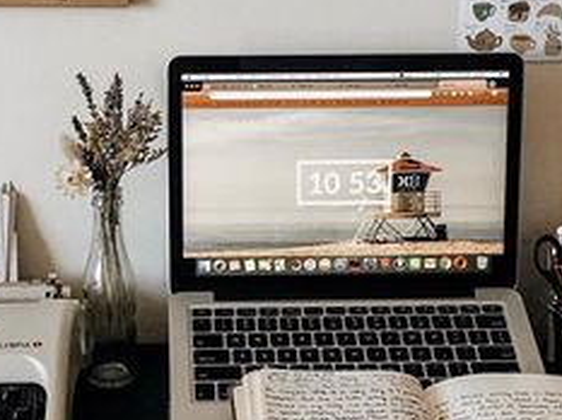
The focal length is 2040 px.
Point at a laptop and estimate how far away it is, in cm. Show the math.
Pixel: (336, 228)
Edges: (172, 387), (519, 59)
Size in pixels = √((519 - 172)² + (387 - 59)²) = 477 px
Real size ≈ 38.9 cm
Distance from the camera = focal length × real size / size in pixels = 2040 × 38.9 / 477 = 166.4 cm
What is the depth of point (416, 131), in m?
1.66
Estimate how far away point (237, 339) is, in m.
1.64
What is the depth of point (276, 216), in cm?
166.8
